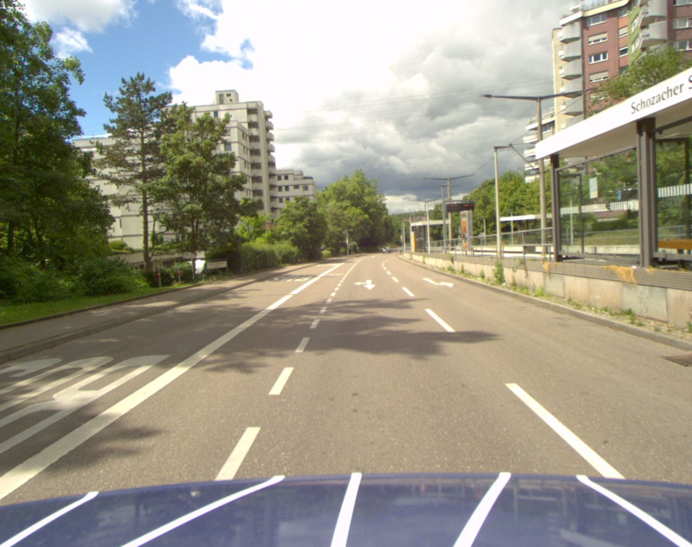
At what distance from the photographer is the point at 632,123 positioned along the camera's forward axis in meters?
7.25

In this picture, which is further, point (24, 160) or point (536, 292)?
point (24, 160)

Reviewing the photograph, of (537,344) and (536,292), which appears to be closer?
(537,344)

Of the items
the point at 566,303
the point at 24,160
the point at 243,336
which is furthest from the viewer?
the point at 24,160

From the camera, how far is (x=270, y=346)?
26.0 feet

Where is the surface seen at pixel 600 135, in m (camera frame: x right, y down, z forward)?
(4.96, -2.68, 8.26)

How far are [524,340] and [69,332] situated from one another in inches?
357

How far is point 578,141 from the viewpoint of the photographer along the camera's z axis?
9148 millimetres

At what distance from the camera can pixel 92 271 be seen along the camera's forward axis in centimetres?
1811

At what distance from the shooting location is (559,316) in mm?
9464

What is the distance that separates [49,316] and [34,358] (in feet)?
14.4

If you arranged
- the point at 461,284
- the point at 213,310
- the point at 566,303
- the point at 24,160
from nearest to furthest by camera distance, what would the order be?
the point at 566,303 < the point at 213,310 < the point at 461,284 < the point at 24,160

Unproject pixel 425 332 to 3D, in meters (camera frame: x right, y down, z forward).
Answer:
(1.53, 1.10, 8.35)

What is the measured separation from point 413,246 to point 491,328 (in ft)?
131

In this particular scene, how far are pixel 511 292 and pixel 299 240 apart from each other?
3641cm

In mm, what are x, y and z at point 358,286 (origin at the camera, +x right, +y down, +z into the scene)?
(584, 527, 18481)

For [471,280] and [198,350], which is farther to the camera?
[471,280]

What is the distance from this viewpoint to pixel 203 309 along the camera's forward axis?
43.8ft

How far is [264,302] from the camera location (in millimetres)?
14534

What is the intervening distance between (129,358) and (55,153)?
64.0ft

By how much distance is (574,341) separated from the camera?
281 inches

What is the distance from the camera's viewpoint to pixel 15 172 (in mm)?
16444

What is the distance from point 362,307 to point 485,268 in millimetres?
7414
